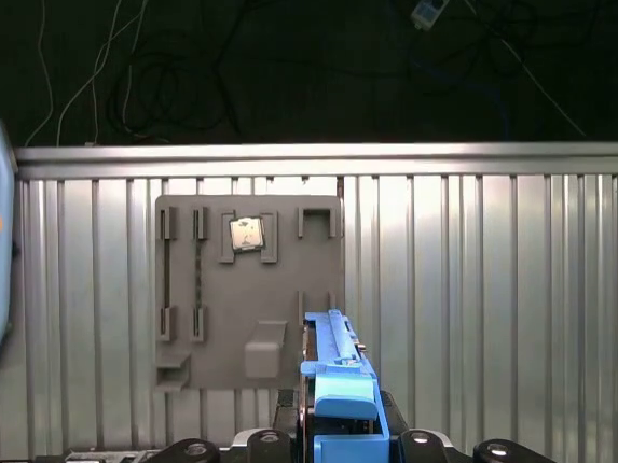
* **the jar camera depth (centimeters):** jar not visible
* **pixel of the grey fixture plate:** [249, 292]
